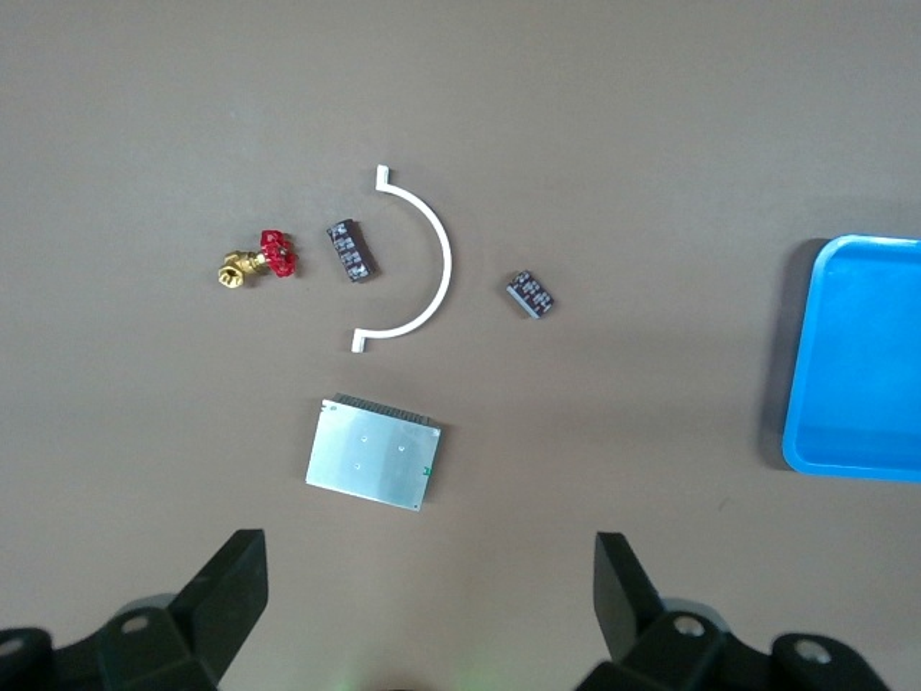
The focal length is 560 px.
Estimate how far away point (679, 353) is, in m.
0.626
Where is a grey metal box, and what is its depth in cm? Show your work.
Location: (376, 449)
Endpoints: (315, 436), (431, 466)
Size in pixels = √((431 − 315)² + (466 − 436)²) = 120 px
True size ≈ 12.9 cm
Distance from the camera = focal length × true size ÷ size in pixels = 560 × 12.9 ÷ 120 = 60.2 cm
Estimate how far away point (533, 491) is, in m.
0.651
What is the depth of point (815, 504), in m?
0.655
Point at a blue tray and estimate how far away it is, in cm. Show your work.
Location: (855, 396)
Endpoints: (851, 235), (851, 477)
Size in pixels = 477 − 235 = 242 px
True size ≈ 26.5 cm
Distance from the camera = focal length × true size ÷ size in pixels = 560 × 26.5 ÷ 242 = 61.3 cm
